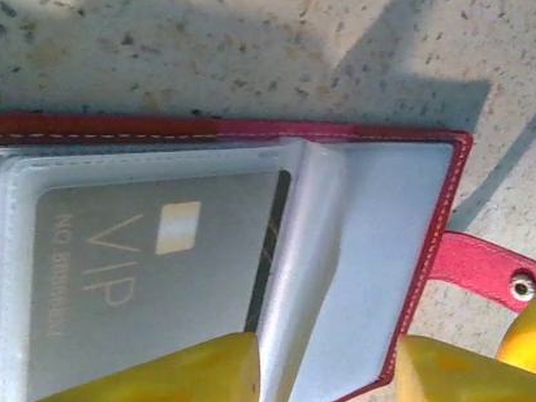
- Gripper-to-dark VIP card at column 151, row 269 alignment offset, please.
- left: 1.4 inches, up: 0.4 inches
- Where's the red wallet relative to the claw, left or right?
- right
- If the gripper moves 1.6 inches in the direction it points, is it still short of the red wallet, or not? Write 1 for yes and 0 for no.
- 1
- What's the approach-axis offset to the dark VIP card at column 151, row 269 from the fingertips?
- roughly 0.5 inches
